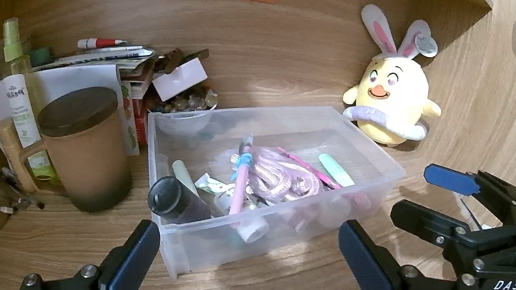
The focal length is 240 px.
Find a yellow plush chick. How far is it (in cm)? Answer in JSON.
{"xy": [391, 101], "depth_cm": 34.9}
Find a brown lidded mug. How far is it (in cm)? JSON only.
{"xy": [85, 148], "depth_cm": 17.2}
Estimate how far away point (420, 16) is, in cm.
33.5
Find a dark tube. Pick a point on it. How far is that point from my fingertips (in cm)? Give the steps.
Where the fingertips would meet: pixel (249, 219), depth ≈ 13.1 cm
Dark tube: pixel (177, 200), depth ≈ 13.0 cm
Forward = object depth - fingertip depth = 13.0 - 13.1 = -0.1 cm
Right of the fingertips ≈ -4.2 cm
Down from the fingertips ≈ -1.0 cm
Straight-line distance = sqrt(forward^2 + right^2 + down^2) = sqrt((-0.1)^2 + (-4.2)^2 + (-1.0)^2) = 4.3 cm
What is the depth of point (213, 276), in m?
0.188
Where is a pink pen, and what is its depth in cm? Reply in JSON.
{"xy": [240, 174], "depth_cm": 21.2}
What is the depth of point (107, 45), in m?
0.278
